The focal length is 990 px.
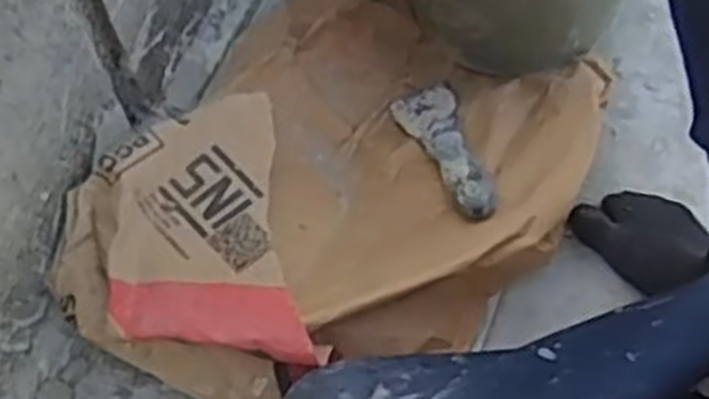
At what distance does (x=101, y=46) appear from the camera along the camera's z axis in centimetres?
80.6

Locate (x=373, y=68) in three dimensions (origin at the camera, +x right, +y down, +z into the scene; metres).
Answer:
(0.019, -0.122, 0.942)

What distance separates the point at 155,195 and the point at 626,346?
0.410m

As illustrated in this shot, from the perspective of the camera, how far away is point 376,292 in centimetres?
74.9

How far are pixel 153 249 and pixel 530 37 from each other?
0.370m

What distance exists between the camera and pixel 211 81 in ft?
3.062

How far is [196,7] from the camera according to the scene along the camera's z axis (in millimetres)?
932

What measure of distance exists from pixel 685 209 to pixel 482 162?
0.642 ft

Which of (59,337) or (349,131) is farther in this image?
(349,131)

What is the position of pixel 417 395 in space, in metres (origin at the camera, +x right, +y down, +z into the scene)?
(0.040, 0.124, 0.620)

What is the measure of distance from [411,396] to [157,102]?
41.5cm

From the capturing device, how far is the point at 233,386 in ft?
2.514

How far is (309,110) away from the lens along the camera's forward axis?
913mm

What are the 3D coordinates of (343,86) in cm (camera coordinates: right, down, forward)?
(-0.9, -10.4, 93.0)

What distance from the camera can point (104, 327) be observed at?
759 millimetres

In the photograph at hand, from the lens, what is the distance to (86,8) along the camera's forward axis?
769 millimetres

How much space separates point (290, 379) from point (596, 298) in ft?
0.911

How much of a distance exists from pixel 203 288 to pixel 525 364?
0.909 ft

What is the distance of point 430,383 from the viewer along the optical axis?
0.626 meters
